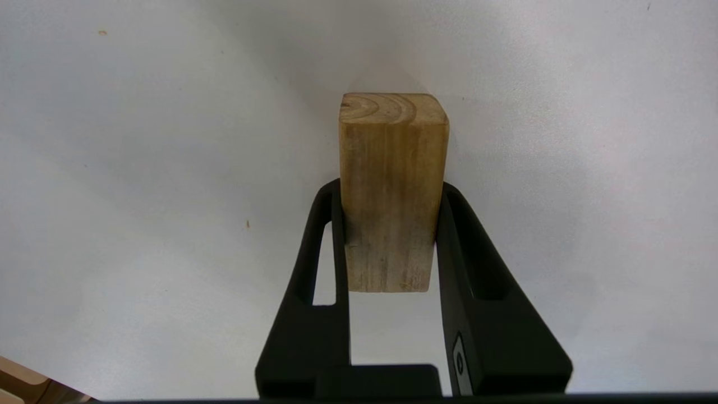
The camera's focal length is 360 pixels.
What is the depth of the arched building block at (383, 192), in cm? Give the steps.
Physical size: about 2.8 cm
Endpoints: (340, 192), (441, 192)
Size in the image = 441 - 340 = 101 px
Distance from the camera = focal length * physical size / size in the image = 360 * 2.8 / 101 = 10.0 cm
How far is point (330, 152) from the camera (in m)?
0.130
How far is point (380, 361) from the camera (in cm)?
19.4
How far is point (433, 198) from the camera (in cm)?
10.2
